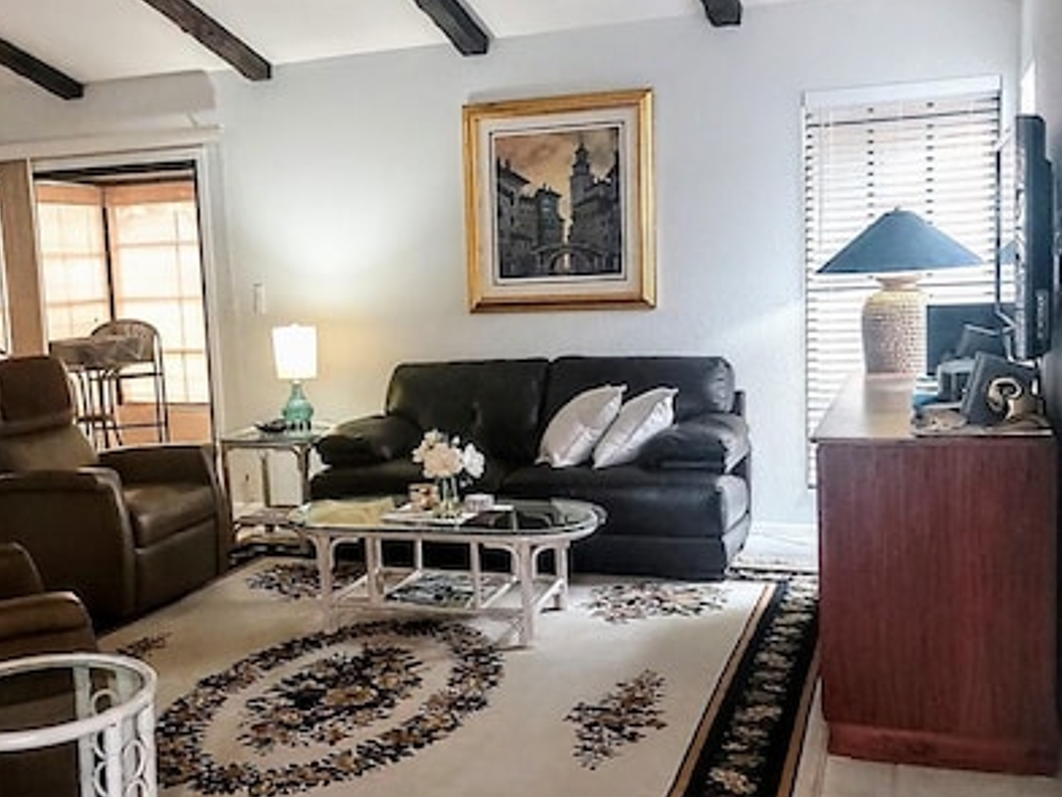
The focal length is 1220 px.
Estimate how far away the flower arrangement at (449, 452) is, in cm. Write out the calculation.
Edge pixels: (413, 454), (483, 454)
Physical size ≈ 25.6 cm
Size in the image = 483 - 413 = 70 px
Depth = focal length × physical size / size in the image = 1220 × 25.6 / 70 = 446.2 cm
